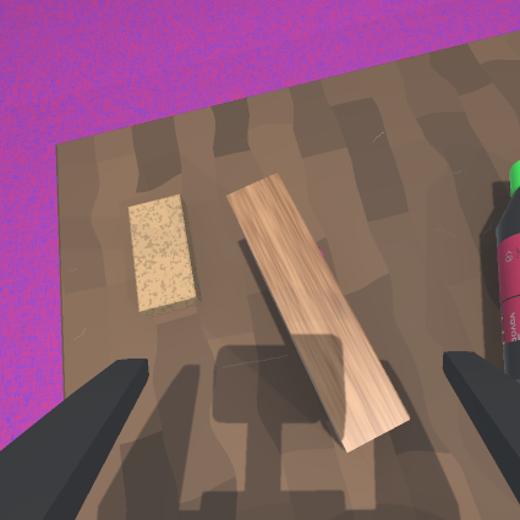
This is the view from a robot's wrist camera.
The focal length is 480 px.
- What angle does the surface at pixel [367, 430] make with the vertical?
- 90°.
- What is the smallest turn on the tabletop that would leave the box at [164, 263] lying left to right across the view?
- 78°.
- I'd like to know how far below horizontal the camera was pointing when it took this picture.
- 68°.
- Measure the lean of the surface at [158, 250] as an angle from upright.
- 90°.
